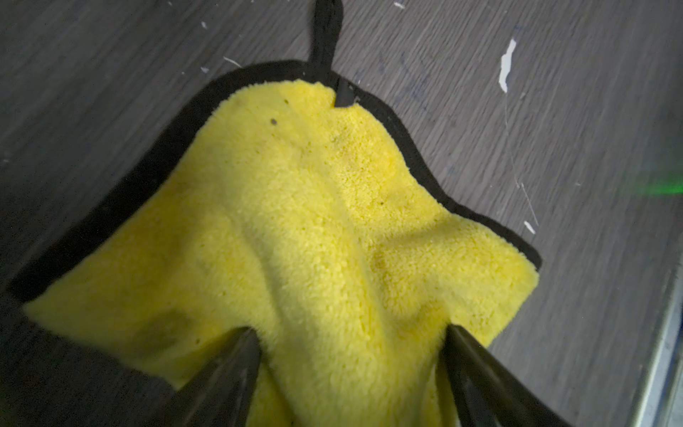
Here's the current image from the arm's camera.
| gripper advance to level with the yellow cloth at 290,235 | 0.011 meters |
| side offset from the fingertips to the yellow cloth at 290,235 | left 0.021 meters |
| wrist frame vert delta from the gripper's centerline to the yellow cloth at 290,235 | up 0.040 meters |
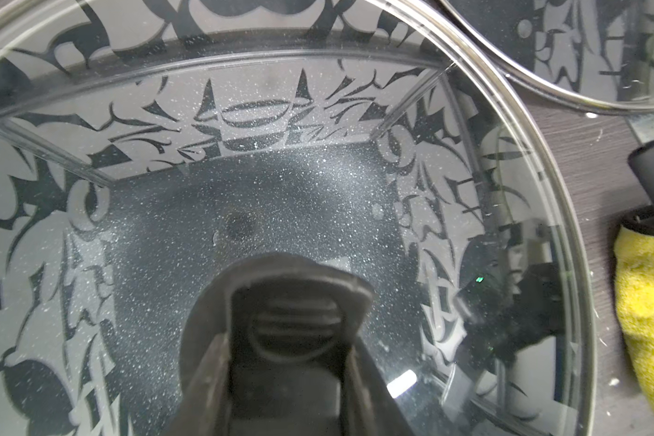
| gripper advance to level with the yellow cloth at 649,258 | 0.123 meters |
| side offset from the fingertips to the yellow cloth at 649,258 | right 0.279 meters |
